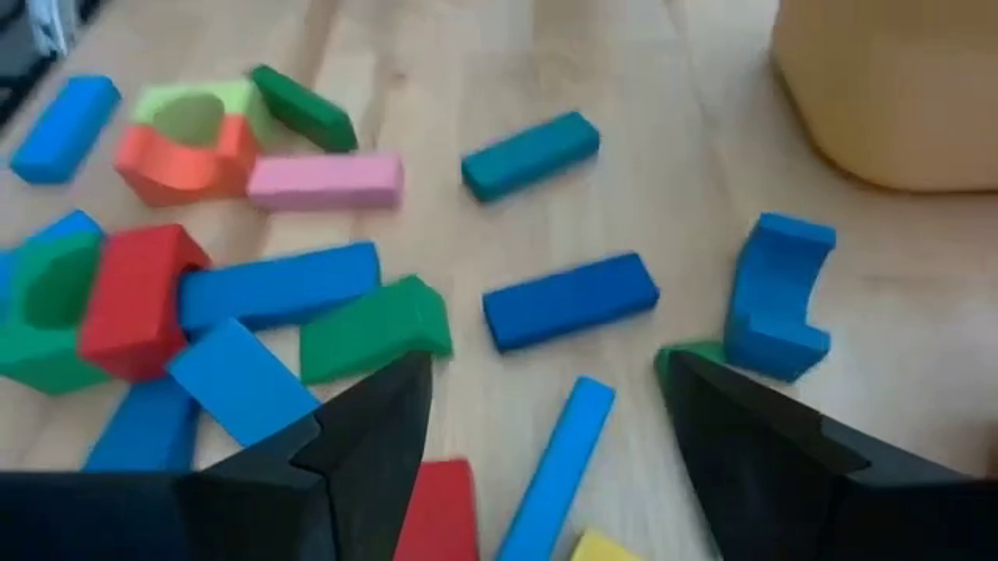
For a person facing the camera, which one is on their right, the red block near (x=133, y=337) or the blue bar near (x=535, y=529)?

the red block

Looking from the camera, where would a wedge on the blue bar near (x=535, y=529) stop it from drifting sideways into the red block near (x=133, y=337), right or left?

left

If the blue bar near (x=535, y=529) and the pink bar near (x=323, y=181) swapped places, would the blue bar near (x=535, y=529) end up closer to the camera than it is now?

no

